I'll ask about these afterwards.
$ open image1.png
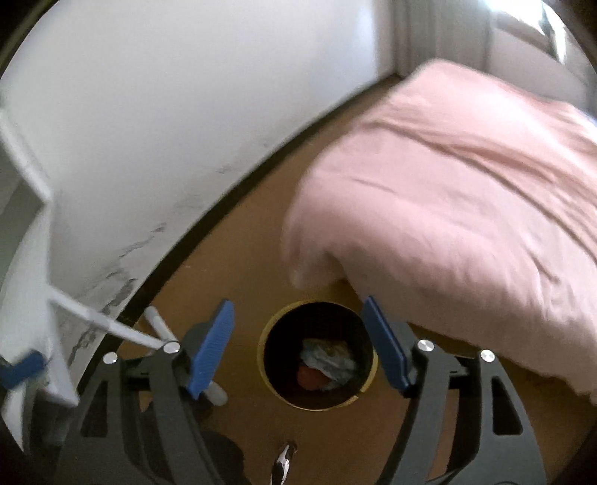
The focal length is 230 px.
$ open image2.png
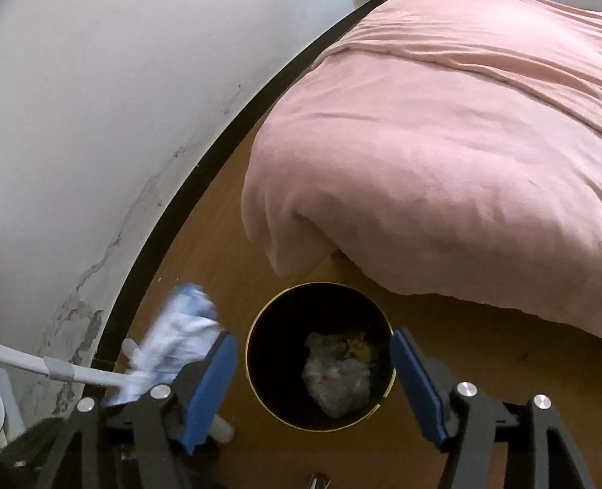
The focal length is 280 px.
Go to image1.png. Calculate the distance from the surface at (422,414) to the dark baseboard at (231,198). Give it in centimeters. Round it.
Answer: ~108cm
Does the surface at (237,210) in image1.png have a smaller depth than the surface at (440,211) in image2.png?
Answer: nope
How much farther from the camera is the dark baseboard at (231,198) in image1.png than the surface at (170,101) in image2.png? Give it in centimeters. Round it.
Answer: 25cm
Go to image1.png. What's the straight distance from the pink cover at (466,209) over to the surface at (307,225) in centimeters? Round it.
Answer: ~32cm
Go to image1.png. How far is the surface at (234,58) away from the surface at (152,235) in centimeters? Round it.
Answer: ~78cm
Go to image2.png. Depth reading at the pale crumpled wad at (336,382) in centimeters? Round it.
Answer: ~50cm
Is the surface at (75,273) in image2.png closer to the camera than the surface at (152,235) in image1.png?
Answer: yep
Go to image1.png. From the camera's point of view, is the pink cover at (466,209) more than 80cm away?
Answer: nope
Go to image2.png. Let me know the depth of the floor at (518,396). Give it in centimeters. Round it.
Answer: ~43cm
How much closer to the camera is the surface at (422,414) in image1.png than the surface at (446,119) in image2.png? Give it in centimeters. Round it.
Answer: 28cm
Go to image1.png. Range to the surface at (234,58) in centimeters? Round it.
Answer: ~67cm
